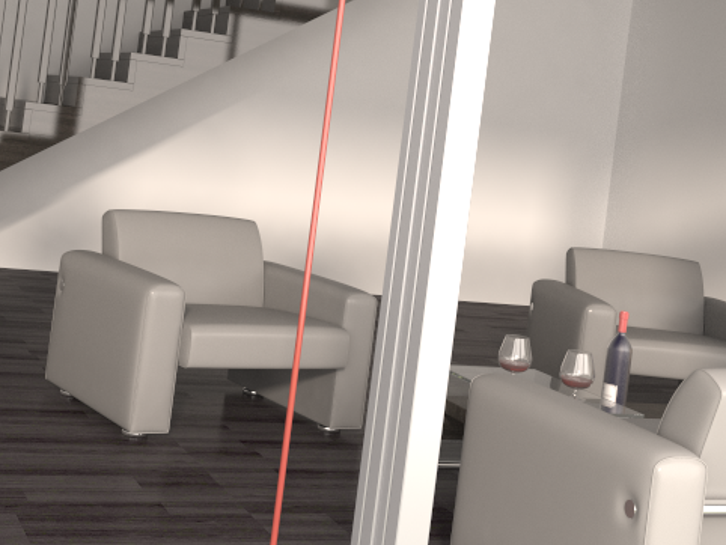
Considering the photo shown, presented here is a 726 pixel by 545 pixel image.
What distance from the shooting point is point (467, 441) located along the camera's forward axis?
356cm

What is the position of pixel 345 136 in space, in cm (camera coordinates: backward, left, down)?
(-922, 12, -94)

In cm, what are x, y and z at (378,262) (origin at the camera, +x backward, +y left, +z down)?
(-946, -11, -7)

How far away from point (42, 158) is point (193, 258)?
3.51 m

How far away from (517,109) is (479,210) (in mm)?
794

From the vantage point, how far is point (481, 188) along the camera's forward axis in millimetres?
9701

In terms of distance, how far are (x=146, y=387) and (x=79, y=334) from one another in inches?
20.5

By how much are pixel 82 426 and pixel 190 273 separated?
814 millimetres

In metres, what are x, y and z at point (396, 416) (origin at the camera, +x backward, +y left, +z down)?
(-2.10, -0.05, 0.22)

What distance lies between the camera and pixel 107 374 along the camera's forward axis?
4702 mm

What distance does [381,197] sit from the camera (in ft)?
30.8

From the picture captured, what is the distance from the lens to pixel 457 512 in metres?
3.59

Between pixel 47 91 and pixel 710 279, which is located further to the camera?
pixel 710 279

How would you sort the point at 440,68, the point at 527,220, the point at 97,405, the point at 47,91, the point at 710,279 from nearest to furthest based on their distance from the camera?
the point at 440,68
the point at 97,405
the point at 47,91
the point at 710,279
the point at 527,220

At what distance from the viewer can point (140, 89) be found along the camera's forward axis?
761cm

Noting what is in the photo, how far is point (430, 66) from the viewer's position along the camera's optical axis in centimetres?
207

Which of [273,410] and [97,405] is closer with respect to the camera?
[97,405]

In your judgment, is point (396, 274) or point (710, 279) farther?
point (710, 279)

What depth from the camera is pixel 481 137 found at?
31.6 ft

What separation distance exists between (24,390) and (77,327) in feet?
1.24

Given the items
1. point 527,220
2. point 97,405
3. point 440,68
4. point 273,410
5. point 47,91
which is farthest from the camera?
point 527,220

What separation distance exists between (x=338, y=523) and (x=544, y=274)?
20.5 ft

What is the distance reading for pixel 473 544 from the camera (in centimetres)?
350
